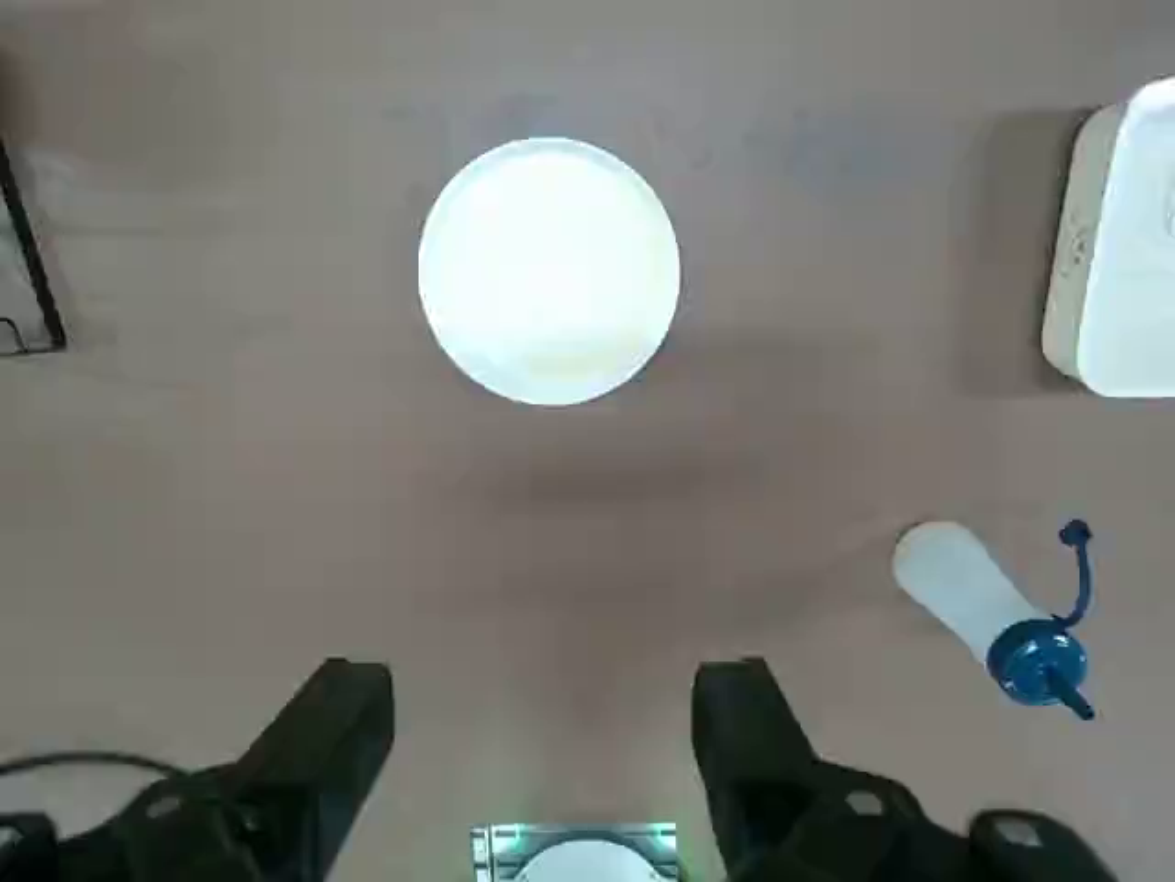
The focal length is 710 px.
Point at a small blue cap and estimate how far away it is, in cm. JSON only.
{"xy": [1034, 660], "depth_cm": 43.9}
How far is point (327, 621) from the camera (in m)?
0.610
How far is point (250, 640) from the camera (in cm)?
61.6
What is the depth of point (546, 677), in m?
0.627
